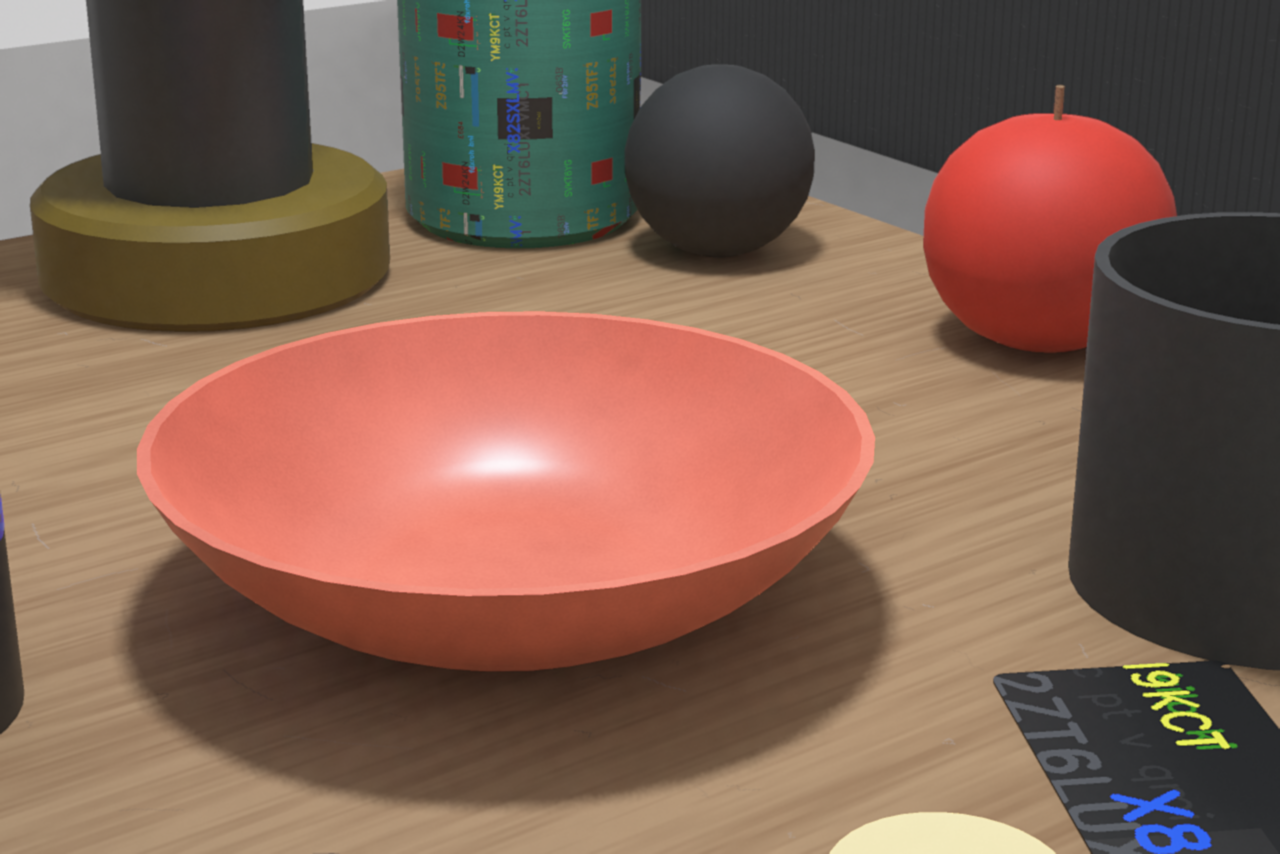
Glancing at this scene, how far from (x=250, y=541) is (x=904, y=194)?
3.56m

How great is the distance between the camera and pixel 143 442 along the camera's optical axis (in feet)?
1.59

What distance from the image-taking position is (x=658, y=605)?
42.7cm

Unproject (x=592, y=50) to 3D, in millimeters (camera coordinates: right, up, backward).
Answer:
(-16, 130, -734)

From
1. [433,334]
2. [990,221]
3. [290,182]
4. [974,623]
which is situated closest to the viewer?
[974,623]

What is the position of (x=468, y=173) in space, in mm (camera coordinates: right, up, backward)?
(-60, 89, -744)

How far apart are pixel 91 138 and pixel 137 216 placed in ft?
12.61

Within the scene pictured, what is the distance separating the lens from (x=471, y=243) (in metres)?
0.76

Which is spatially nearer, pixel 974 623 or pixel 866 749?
pixel 866 749

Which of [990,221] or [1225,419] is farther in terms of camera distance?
[990,221]

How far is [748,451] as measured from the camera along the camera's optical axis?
0.53 metres

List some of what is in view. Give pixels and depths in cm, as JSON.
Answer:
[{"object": "bowl", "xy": [506, 482], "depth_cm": 54.9}]

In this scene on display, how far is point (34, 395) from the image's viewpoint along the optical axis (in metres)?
0.62

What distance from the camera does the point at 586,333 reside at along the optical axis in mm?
565

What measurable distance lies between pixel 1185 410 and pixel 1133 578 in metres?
0.04

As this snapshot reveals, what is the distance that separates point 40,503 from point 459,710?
0.522ft

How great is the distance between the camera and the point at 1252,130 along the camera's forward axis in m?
3.47

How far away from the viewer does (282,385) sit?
53.9 centimetres
